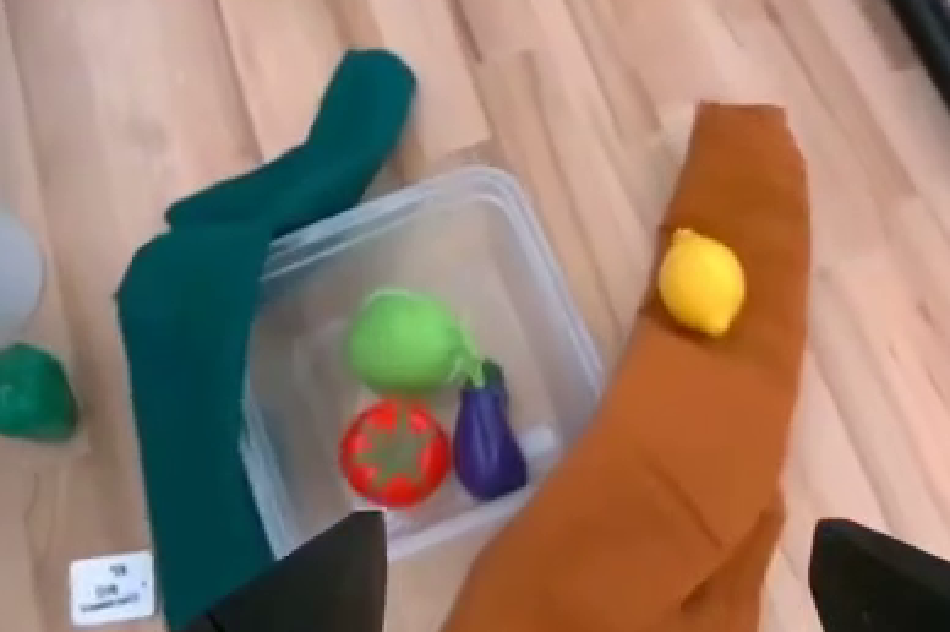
> Someone told to hand over the right one of the yellow lemon and the light green fruit at (412, 356), as seen in this photo, gives the yellow lemon. Was that wrong?
no
> Is the claim 'the yellow lemon is not on the right side of the photo' correct?
no
